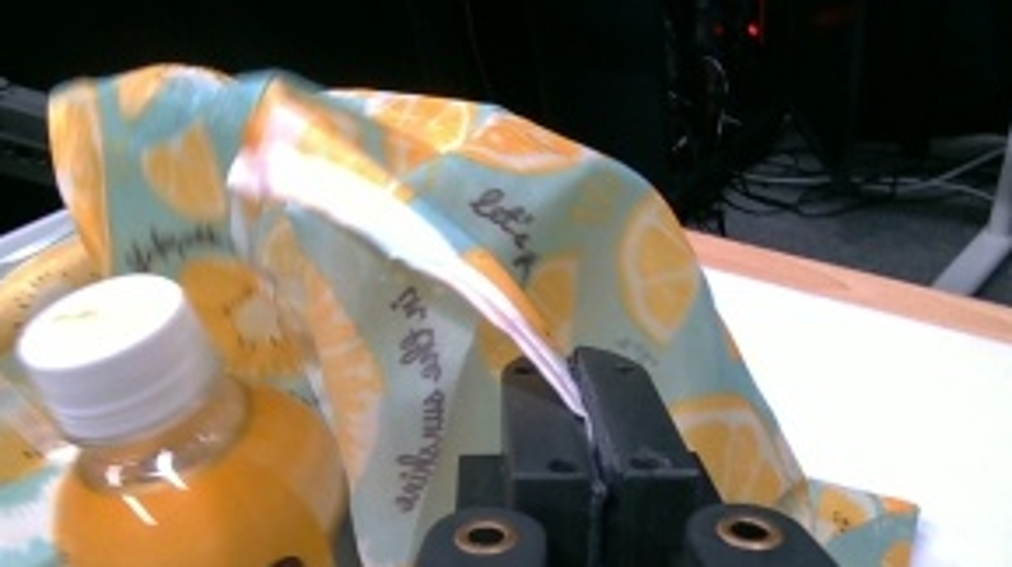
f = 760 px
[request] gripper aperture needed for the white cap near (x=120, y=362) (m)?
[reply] Approximately 0.029 metres
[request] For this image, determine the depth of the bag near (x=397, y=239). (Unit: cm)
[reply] Approximately 11.6 centimetres
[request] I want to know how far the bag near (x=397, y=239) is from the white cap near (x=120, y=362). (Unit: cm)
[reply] Approximately 5.5 centimetres
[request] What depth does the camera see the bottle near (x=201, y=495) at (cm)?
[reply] Approximately 14.4 centimetres
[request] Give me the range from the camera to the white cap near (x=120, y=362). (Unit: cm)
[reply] Approximately 13.1 centimetres
